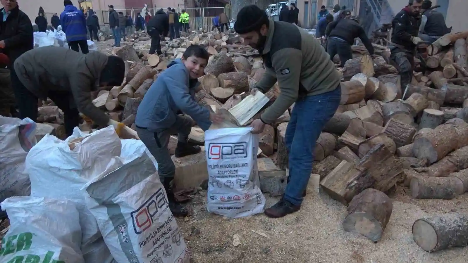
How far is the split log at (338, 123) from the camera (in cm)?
415.2
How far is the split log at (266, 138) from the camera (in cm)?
403.1
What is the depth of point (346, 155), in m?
3.732
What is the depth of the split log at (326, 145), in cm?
370.9
